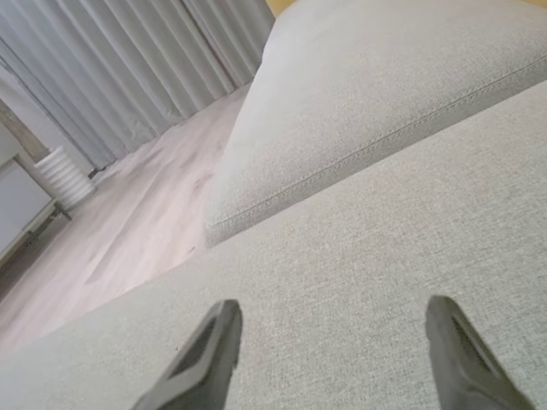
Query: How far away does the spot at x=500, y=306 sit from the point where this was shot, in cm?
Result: 18.6 centimetres.
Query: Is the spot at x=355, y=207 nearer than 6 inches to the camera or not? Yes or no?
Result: No.
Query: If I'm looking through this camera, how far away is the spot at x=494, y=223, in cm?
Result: 23.3 centimetres.
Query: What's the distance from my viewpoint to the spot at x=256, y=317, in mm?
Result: 280 millimetres.
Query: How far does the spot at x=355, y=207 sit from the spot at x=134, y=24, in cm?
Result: 376.4 centimetres.
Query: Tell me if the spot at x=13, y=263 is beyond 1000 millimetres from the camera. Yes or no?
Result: Yes.
